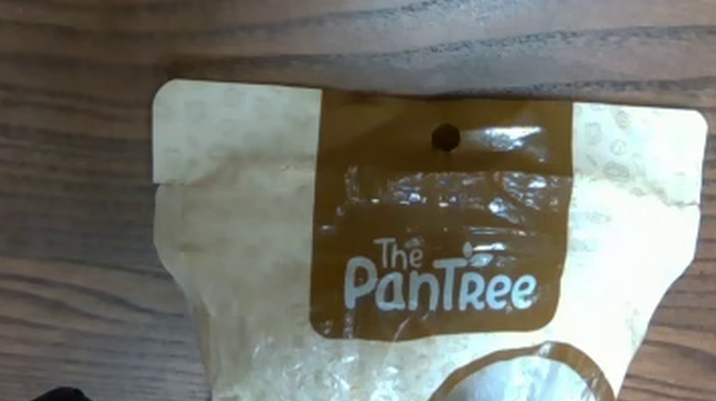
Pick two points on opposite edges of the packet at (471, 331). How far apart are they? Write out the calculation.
Physical span ≈ 13.3 cm
Opposite edges: (196, 319), (640, 339)
Apparent span = √((640 - 196)² + (339 - 319)²) = 444 px
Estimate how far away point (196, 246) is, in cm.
17.3
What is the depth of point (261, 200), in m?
0.17
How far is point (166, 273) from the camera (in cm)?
19.8
